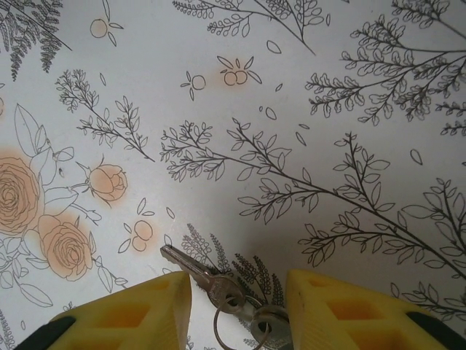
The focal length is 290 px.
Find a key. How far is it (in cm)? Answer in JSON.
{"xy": [220, 287], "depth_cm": 11.0}
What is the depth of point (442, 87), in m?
0.089
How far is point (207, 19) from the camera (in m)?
0.107
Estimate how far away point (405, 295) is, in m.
0.095
